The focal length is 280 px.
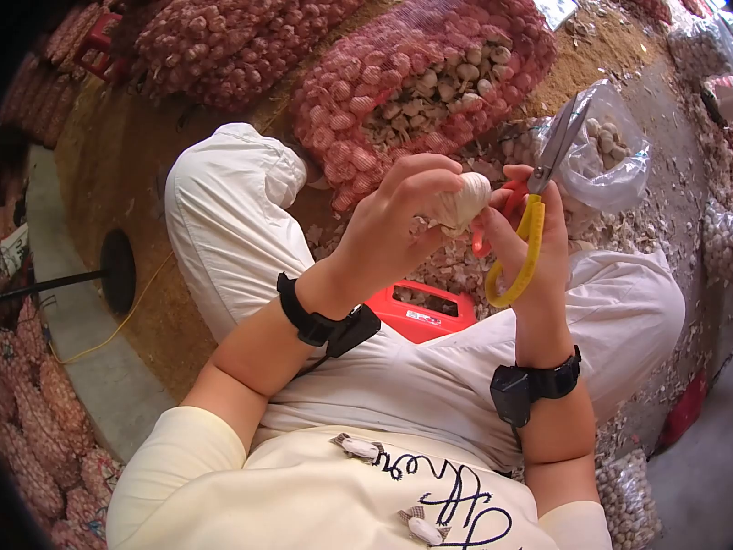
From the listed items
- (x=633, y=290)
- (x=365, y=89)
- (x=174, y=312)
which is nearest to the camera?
(x=633, y=290)

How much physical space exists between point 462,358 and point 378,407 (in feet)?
0.426

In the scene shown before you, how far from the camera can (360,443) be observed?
17.8cm

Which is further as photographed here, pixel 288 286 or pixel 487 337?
pixel 487 337

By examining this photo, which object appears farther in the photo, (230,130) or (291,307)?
(230,130)

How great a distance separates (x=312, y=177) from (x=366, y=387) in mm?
563

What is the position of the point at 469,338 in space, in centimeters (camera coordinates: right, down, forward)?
(13.7, 8.6, 35.5)

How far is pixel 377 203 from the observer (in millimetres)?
214

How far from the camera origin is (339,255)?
0.250 meters

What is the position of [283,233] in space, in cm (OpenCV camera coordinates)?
(-12.1, -6.0, 39.9)

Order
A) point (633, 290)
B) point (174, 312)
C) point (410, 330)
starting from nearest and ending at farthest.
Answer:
point (633, 290) < point (410, 330) < point (174, 312)

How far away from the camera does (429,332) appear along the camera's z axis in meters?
0.425

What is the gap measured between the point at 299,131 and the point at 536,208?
58.7 centimetres

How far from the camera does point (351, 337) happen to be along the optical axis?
309 mm

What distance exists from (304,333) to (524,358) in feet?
0.704

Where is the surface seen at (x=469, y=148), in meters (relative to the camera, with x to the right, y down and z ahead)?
(0.271, -0.346, 0.671)

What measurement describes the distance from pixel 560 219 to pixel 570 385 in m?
0.155

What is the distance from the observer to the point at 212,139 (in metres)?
0.395

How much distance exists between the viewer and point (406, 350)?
0.362 metres

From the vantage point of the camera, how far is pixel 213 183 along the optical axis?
1.091ft

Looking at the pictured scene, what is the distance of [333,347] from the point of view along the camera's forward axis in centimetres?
32.0

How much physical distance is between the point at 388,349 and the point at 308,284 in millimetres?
152

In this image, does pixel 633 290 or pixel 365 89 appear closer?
pixel 633 290
